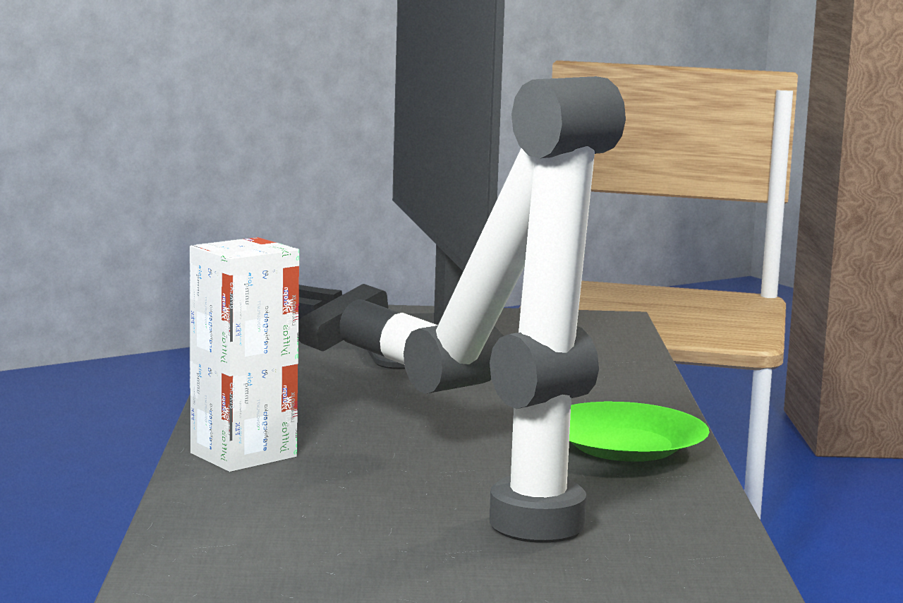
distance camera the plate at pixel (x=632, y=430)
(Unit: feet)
5.6
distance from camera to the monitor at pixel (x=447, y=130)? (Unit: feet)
6.3
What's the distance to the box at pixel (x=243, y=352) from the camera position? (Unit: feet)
5.1
